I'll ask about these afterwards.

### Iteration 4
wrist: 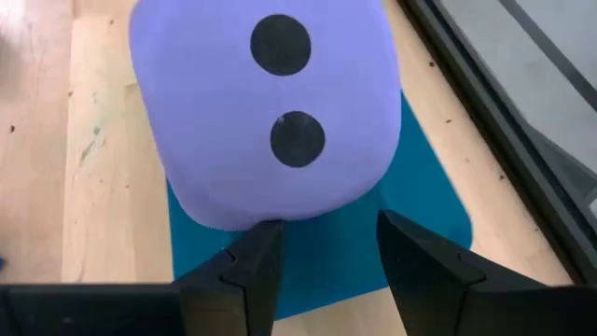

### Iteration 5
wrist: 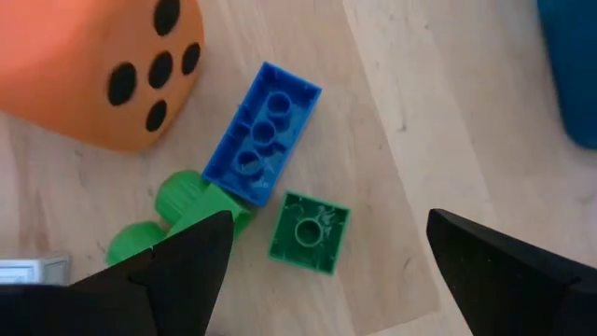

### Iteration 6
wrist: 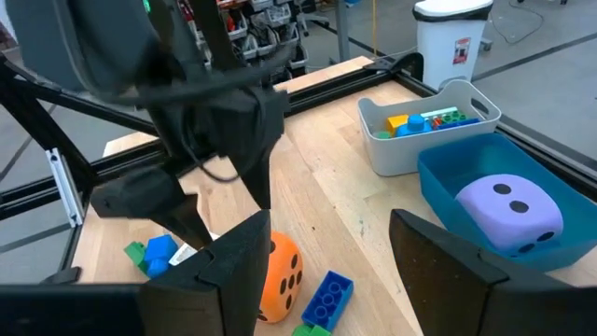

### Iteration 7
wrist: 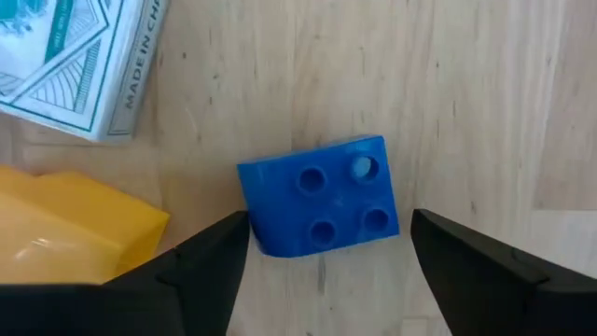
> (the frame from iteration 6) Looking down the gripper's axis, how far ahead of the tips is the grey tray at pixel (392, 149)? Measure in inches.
13.2 inches
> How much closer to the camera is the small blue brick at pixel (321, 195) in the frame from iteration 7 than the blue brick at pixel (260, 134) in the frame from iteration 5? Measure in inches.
2.2 inches
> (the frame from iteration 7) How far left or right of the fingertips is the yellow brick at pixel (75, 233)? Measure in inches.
left: 2.7 inches
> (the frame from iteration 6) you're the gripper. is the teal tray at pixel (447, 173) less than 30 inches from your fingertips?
yes
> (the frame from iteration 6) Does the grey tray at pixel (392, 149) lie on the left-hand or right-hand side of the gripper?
right
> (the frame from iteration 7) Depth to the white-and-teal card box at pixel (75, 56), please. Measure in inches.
3.2 inches
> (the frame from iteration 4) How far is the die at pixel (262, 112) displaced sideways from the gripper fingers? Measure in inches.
left: 0.8 inches
